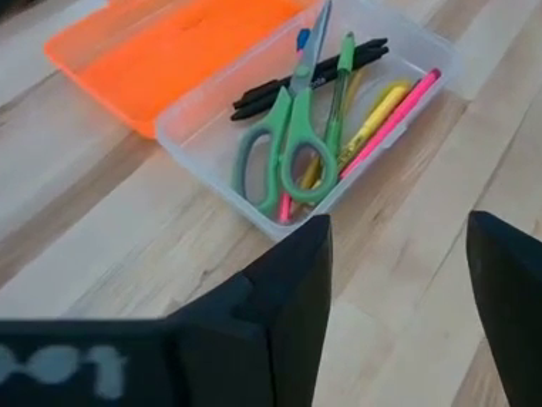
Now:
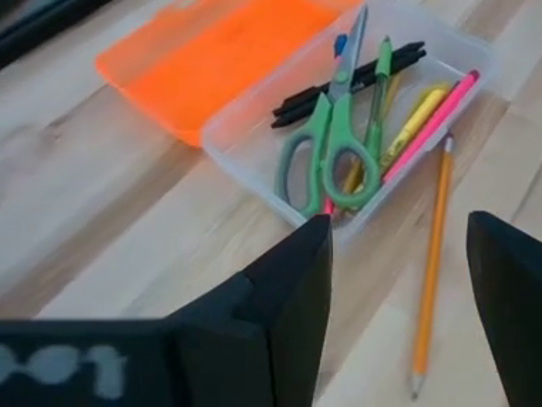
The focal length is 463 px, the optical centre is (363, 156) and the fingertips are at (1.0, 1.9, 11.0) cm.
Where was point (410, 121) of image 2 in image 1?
[370, 118]
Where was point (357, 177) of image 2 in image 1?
[316, 172]
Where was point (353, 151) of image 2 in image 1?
[312, 146]
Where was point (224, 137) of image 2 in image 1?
[180, 128]
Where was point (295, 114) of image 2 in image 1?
[254, 107]
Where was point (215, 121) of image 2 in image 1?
[172, 112]
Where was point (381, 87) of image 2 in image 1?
[343, 83]
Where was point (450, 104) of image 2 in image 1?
[410, 101]
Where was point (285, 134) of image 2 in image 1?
[244, 127]
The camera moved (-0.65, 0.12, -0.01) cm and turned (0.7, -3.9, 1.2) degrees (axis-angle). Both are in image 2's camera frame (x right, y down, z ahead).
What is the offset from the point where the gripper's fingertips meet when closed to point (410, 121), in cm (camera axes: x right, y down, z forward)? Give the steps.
In image 1: (370, 118)
Lens distortion: small
With the camera's turn undone = (370, 118) rotated by (-0.7, 3.9, -1.2) degrees = (401, 123)
Disparity in x = 401 − 410 = -9 px, too small to triangulate
Depth by eye ≈ 35.6 cm
Right of the camera = (x − centre x) × depth / focal length = (410 − 363) × 35.6 / 463 = 3.6 cm
Down from the camera = (y − centre y) × depth / focal length = (121 − 156) × 35.6 / 463 = -2.7 cm
From the fingertips = (right, down, depth) − fingertips = (3.6, -2.7, 35.6) − (1.0, 1.9, 11.0) = (2.6, -4.6, 24.6) cm
Would the fingertips close on that exact spot? no
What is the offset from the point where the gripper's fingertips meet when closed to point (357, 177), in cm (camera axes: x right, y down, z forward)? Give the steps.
In image 1: (316, 172)
Lens distortion: small
With the camera's turn undone = (316, 172) rotated by (-0.7, 3.9, -1.2) degrees = (348, 178)
Disparity in x = 348 − 357 = -9 px, too small to triangulate
Depth by eye ≈ 33.0 cm
Right of the camera = (x − centre x) × depth / focal length = (357 − 363) × 33.0 / 463 = -0.4 cm
Down from the camera = (y − centre y) × depth / focal length = (177 − 156) × 33.0 / 463 = 1.5 cm
From the fingertips = (right, down, depth) − fingertips = (-0.4, 1.5, 33.0) − (1.0, 1.9, 11.0) = (-1.4, -0.4, 22.0) cm
Would the fingertips close on that exact spot? no
